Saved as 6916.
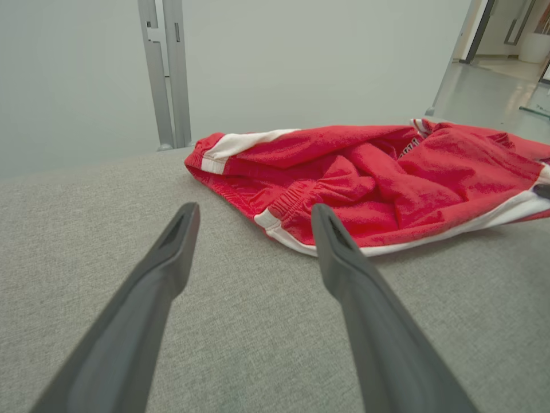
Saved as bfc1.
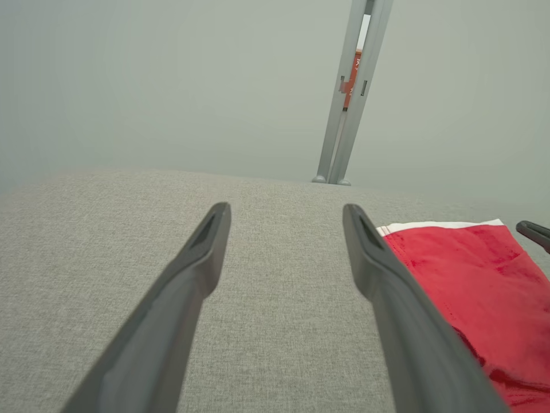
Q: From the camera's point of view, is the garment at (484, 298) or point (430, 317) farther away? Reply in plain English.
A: Of the two, point (430, 317) and the garment at (484, 298), the farther is the garment at (484, 298).
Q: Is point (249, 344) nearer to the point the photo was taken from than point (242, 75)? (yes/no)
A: Yes
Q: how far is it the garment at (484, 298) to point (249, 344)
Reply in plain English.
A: The straight-line distance between the garment at (484, 298) and point (249, 344) is 18.3 centimeters.
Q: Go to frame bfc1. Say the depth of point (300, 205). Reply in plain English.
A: Looking through the camera, point (300, 205) is about 37.8 centimeters away.
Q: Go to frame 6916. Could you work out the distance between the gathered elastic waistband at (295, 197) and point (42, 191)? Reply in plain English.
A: The distance separating the gathered elastic waistband at (295, 197) and point (42, 191) is roughly 26.6 centimeters.
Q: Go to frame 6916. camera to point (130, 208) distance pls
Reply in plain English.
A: Looking through the camera, point (130, 208) is about 25.3 centimeters away.
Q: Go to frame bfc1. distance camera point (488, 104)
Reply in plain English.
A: Point (488, 104) has a depth from the camera of 67.8 centimeters.
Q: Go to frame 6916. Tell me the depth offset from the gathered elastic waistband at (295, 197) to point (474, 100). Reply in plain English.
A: The distance from the camera to point (474, 100) exceeds that to the gathered elastic waistband at (295, 197) by 222.3 centimeters.
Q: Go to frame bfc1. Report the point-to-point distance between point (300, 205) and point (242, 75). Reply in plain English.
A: As the crow flies, point (300, 205) to point (242, 75) is 41.3 centimeters.
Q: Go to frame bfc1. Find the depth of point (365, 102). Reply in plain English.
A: By my estimate, point (365, 102) is 67.0 centimeters from the camera.
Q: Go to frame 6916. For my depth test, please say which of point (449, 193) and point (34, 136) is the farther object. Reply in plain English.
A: Of point (449, 193) and point (34, 136), the camera is farther from point (34, 136).
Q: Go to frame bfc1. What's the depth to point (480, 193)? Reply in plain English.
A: Point (480, 193) is at a depth of 81.1 centimeters.
